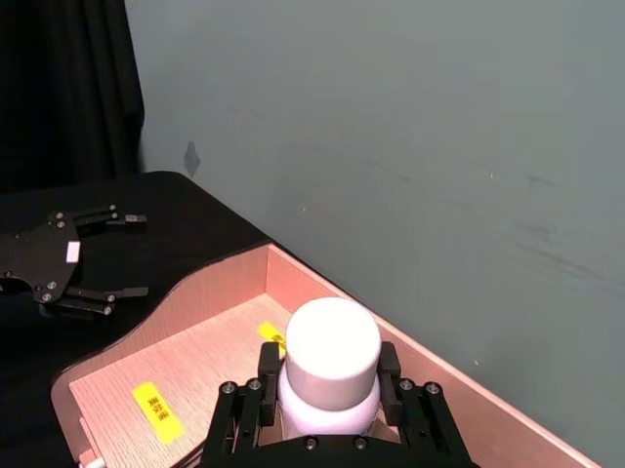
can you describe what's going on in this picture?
a black gripper is holding a white bottle-like object with a rounded top over a pinkish wooden tray or box, with another black gripper off to the left on a black cloth and a grey wall behind.
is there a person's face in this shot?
no, there isn't
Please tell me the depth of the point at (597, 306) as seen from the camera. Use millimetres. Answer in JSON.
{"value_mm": 311}
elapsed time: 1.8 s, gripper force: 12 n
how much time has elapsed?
1.8 s
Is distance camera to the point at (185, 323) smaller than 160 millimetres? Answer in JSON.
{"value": false}
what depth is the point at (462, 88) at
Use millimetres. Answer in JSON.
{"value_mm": 342}
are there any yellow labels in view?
yes, there are
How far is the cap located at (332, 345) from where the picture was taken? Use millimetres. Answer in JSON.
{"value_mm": 131}
